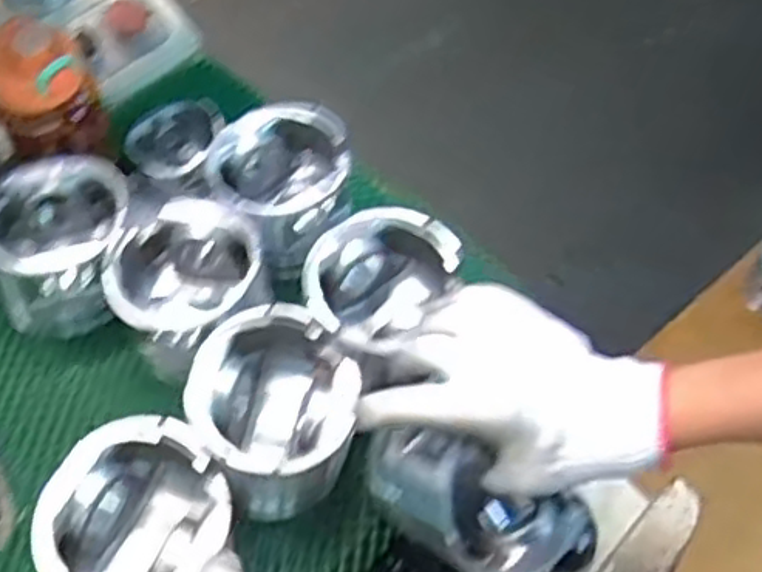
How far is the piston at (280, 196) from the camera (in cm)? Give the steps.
Opposite edges: (281, 102), (281, 281)
Real size ≈ 14.6 cm
Size in pixels = 281 - 102 = 179 px
Focal length ≈ 870 px
Depth = focal length × real size / size in pixels = 870 × 14.6 / 179 = 71.0 cm
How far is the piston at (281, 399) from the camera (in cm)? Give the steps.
Opposite edges: (270, 304), (270, 522)
Real size ≈ 14.8 cm
Size in pixels = 522 - 304 = 218 px
Depth = focal length × real size / size in pixels = 870 × 14.8 / 218 = 59.1 cm
